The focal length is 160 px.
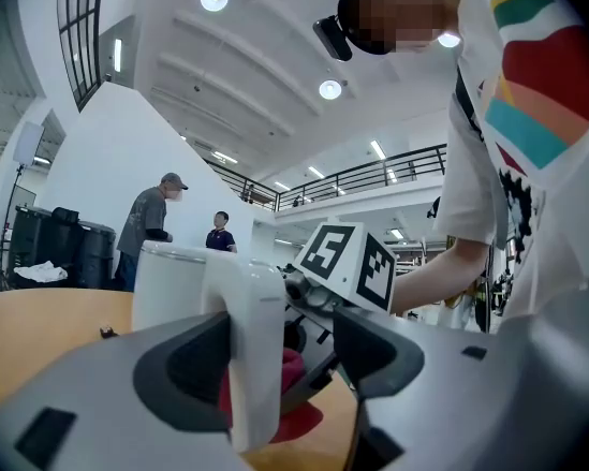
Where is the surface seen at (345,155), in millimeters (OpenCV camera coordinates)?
(2062, -3155, 5900)

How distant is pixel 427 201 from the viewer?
2.70 metres

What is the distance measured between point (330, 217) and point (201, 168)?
3278 mm

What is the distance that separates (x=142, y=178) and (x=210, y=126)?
4993 millimetres

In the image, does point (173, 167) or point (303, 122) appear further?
point (303, 122)

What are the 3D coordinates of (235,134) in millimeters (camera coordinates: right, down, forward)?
(-2420, -4251, 5864)

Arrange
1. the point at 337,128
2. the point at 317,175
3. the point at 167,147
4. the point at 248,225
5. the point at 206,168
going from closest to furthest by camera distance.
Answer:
the point at 167,147 → the point at 206,168 → the point at 248,225 → the point at 337,128 → the point at 317,175

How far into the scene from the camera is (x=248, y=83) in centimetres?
380.4

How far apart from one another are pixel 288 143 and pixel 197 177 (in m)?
4.79

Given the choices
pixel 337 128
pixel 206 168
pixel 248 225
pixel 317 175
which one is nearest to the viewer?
pixel 206 168

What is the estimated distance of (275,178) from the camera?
798.0cm

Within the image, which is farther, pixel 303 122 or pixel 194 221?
pixel 303 122

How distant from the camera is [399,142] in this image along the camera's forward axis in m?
4.67

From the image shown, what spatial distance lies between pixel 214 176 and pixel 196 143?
15.775ft

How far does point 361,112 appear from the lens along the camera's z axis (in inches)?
164.32

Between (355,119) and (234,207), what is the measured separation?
4.62 meters

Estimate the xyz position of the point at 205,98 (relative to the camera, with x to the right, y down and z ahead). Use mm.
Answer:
(-2977, -4754, 4062)

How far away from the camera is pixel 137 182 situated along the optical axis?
6.035 ft

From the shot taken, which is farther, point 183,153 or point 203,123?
point 203,123

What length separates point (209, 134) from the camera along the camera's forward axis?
5733mm

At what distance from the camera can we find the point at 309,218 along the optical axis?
4828 millimetres

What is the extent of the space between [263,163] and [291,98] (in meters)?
3.47

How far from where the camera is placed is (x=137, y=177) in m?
1.83
